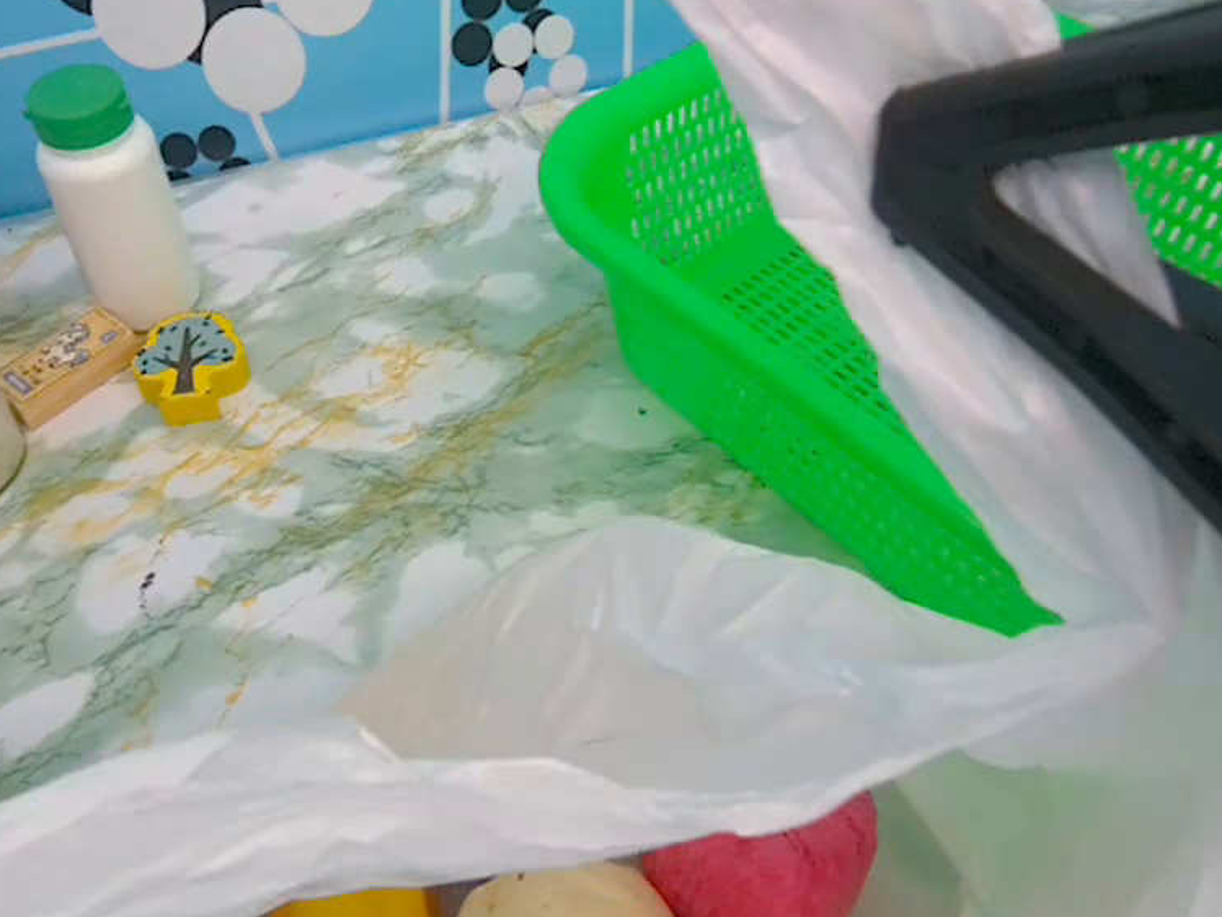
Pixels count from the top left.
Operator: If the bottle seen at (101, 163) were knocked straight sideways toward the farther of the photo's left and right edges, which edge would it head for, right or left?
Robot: right
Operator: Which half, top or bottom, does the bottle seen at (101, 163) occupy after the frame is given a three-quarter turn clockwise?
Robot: bottom
